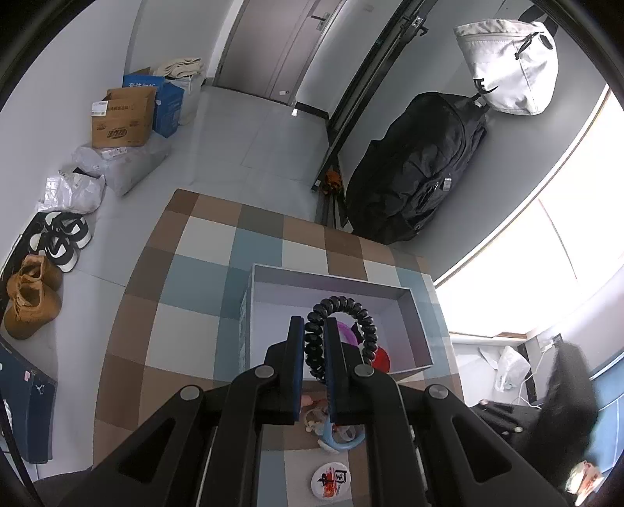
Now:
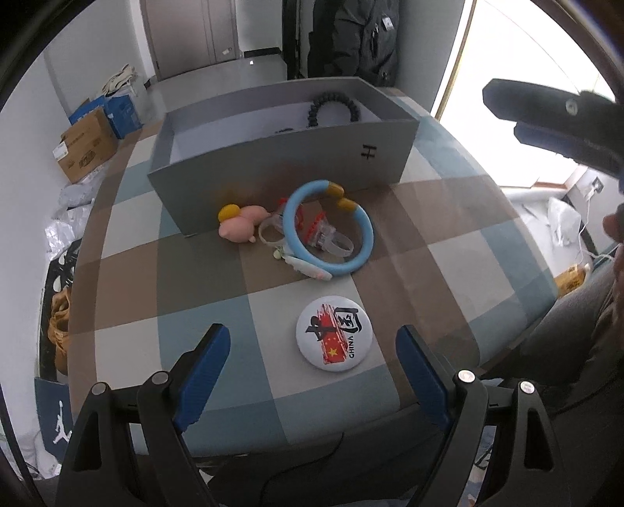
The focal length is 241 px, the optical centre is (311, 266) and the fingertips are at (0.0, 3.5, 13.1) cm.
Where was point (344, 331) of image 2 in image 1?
[337, 482]
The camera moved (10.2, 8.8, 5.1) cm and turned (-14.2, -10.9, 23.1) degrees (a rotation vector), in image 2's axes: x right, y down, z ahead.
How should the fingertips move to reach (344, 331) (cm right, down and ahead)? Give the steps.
Same point in image 1: (337, 482)
Lens distortion: too large to triangulate
Depth by eye ≈ 12.4 cm
Right of the camera ≈ 1.8 cm
Down from the camera ≈ 3.5 cm
From the fingertips = (right, down, depth) - fingertips = (1.8, 3.5, 12.4) - (0.0, 3.5, 13.1) = (1.8, 0.0, -0.7) cm
Between the fingers? yes
